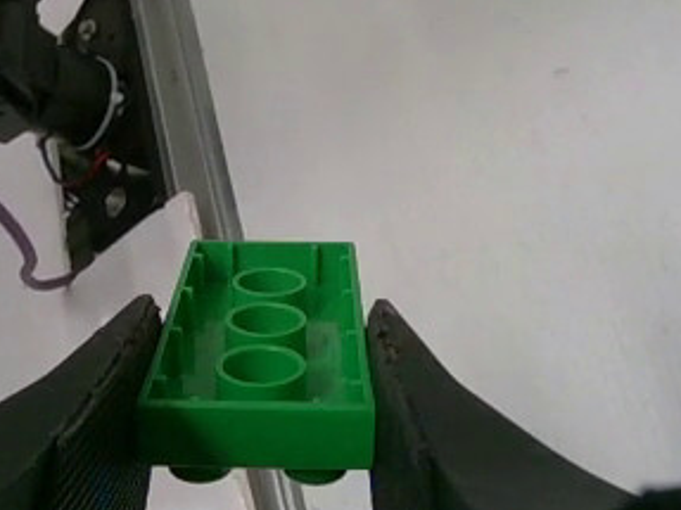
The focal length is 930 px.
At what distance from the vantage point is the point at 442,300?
1.422 feet

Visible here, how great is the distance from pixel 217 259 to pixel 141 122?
461mm

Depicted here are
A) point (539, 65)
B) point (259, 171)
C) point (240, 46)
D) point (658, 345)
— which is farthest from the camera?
point (240, 46)

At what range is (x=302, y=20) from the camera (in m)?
0.54

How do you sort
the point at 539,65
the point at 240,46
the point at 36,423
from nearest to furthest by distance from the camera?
the point at 36,423
the point at 539,65
the point at 240,46

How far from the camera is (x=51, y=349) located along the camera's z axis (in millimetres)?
633

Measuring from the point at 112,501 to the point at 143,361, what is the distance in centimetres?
2.3

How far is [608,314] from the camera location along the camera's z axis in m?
0.38

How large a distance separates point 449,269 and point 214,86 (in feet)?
0.73

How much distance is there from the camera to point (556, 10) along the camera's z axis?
0.42 metres

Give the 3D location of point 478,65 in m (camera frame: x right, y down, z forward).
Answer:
(0.066, -0.091, 0.446)

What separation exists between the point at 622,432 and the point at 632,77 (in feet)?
0.48

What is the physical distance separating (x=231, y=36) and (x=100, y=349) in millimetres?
482

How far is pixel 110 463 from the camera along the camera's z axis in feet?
0.35

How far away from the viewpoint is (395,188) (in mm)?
466

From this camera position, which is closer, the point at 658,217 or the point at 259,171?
the point at 658,217

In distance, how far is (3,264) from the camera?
698 millimetres

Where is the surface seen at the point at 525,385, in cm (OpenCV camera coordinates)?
(7.8, 5.5, 39.8)

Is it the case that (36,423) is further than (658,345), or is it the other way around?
(658,345)

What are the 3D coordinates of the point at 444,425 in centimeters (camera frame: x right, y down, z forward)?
(1.0, 1.7, 9.5)

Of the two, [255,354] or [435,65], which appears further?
[435,65]

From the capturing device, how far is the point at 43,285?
62.3 centimetres

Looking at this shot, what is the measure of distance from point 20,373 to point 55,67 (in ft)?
0.73
